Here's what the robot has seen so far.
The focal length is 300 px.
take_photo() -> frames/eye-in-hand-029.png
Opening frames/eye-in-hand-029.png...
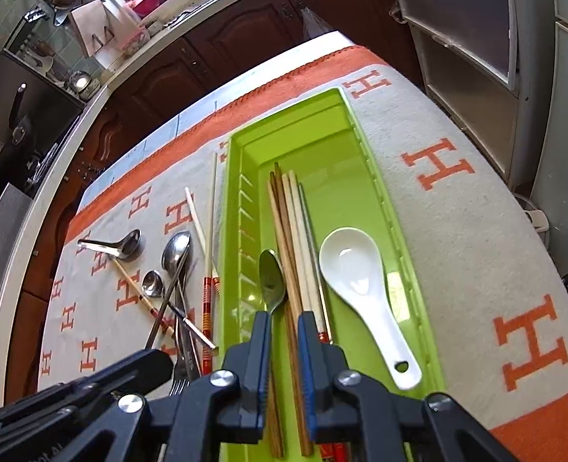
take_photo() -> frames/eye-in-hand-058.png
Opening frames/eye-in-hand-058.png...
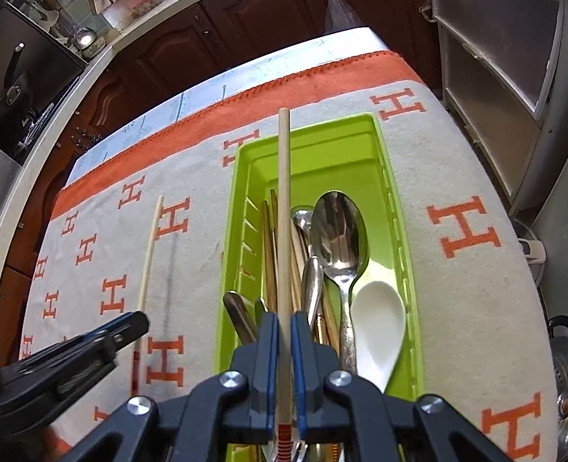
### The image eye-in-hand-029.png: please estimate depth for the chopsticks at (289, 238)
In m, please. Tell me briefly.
The scene depth at the chopsticks at (289, 238) is 0.231 m.

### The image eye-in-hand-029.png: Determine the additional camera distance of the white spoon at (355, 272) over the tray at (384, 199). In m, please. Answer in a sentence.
Behind the tray at (384, 199), at a greater camera distance, sits the white spoon at (355, 272), by 0.027 m.

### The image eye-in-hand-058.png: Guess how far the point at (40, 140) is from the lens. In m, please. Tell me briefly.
The point at (40, 140) is at a depth of 0.525 m.

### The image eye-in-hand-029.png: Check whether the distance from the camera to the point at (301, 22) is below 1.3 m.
Yes

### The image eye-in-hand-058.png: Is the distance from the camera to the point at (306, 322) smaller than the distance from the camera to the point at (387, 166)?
Yes

